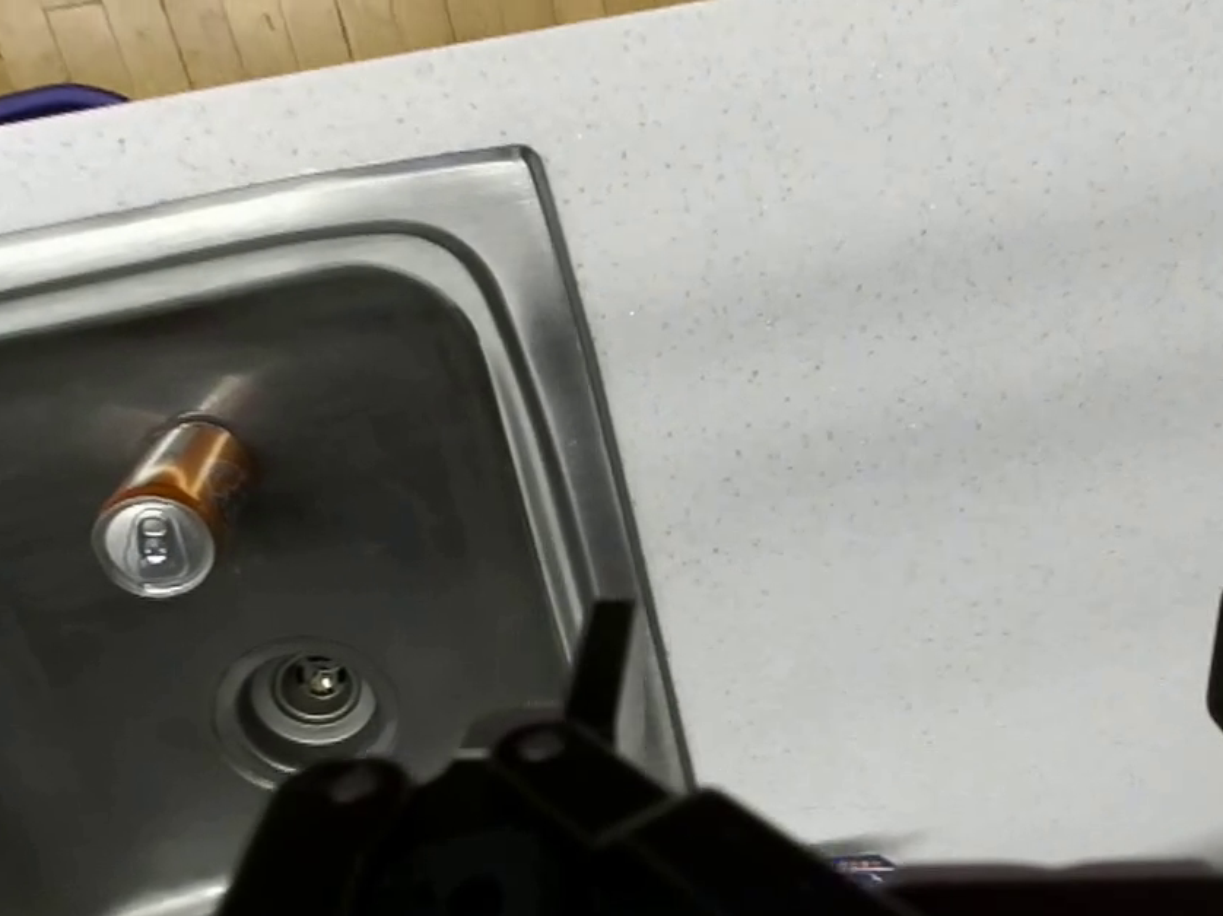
1. Looking at the can located at (x=188, y=480), how wide is it? Round it. Don't use digits.
Five centimetres
2. What's the camera depth reading for the sink located at (x=542, y=365)? Round it. Don't use digits.
Fifty centimetres
3. How far do you reckon the can located at (x=188, y=480) is from the sink located at (x=542, y=365)? Round it. Don't use digits.
Twenty centimetres
